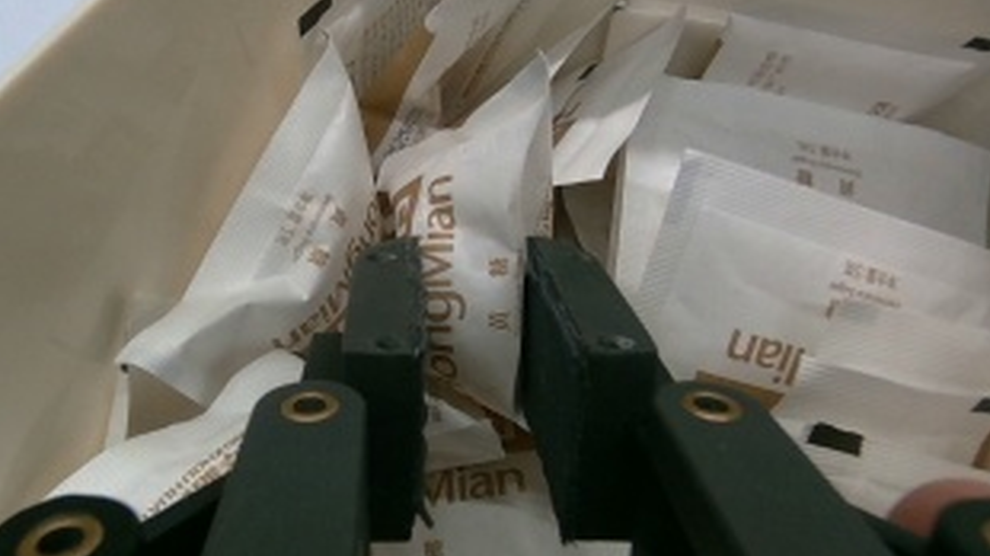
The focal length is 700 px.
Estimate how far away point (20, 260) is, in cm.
7.8
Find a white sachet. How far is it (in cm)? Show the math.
Position in the image: (266, 295)
Endpoints: (190, 396), (362, 142)
Size in the image = sqrt((362 - 190)^2 + (396 - 142)^2) = 307 px
Physical size ≈ 4.9 cm
Distance = focal length * physical size / size in the image = 700 * 4.9 / 307 = 11.2 cm
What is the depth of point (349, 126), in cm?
11.8
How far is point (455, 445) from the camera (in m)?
0.09
